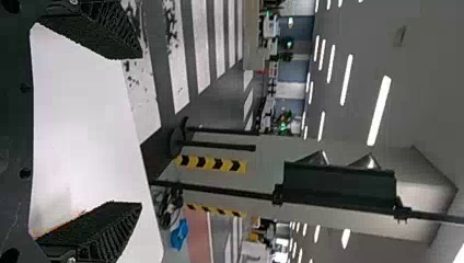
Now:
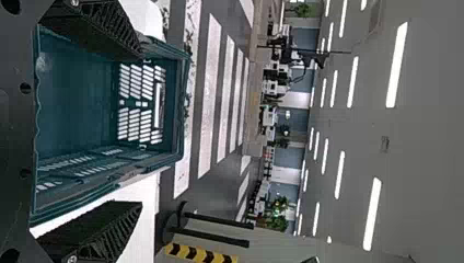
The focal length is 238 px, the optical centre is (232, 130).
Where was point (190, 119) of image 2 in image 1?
[180, 28]
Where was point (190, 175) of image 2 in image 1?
[190, 92]
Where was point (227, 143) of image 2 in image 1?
[225, 58]
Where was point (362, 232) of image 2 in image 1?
[367, 132]
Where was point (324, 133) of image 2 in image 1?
[330, 39]
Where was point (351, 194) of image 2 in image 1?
[358, 98]
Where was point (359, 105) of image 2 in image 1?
out of view
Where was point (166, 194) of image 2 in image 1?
[166, 109]
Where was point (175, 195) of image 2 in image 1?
[176, 110]
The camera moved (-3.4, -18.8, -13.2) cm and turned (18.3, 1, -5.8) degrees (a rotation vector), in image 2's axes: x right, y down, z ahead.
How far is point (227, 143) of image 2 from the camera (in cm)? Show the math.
Match in image 1: (225, 58)
Lens distortion: small
With the camera's turn undone = (225, 58) rotated by (-18.3, -1, 5.8) degrees = (224, 135)
Shift in y = 135 - 143 = -8 px, too small to triangulate
Estimated depth ≈ 481.1 cm
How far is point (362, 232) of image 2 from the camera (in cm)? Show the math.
Match in image 1: (367, 132)
Lens distortion: small
With the camera's turn undone = (367, 132) rotated by (-18.3, -1, 5.8) degrees = (365, 225)
Shift in y = 225 - 232 = -7 px, too small to triangulate
Estimated depth ≈ 417.3 cm
